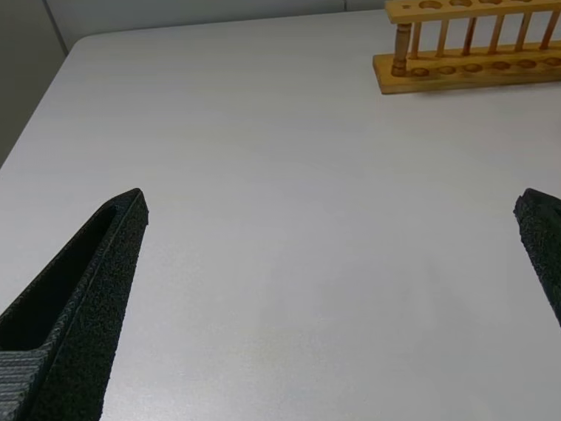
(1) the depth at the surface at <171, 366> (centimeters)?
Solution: 30.6 centimeters.
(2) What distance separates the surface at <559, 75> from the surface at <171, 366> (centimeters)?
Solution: 47.3 centimeters.
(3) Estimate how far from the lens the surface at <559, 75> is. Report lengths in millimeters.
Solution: 490 millimeters.
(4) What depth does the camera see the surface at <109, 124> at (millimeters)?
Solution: 503 millimeters.
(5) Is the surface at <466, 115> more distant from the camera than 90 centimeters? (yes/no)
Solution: No.
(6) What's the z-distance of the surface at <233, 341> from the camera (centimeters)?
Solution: 31.5 centimeters.
